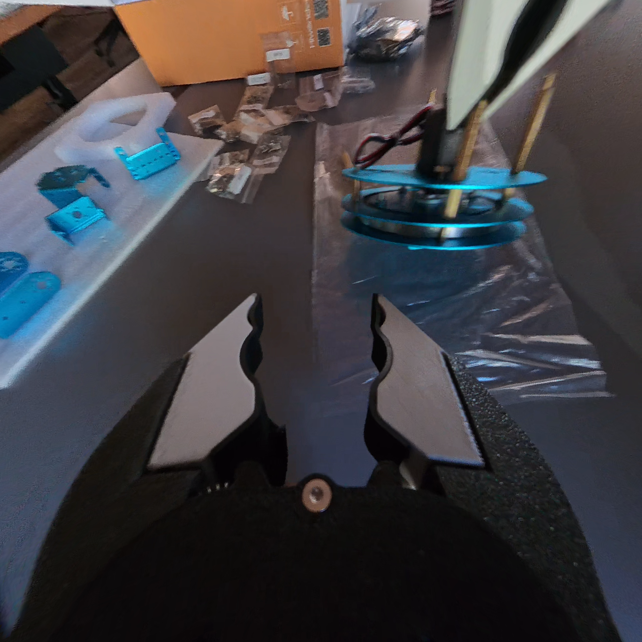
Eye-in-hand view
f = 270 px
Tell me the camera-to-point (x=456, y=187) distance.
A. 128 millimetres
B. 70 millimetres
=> A
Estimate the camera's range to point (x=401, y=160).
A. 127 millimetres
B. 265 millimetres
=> B
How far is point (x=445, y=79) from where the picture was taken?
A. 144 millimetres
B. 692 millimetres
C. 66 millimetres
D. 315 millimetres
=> D
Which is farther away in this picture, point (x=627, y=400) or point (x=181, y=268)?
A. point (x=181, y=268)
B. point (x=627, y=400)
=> A
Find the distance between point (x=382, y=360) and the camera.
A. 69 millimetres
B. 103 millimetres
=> B
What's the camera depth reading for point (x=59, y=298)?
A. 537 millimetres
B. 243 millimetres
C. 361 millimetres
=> B
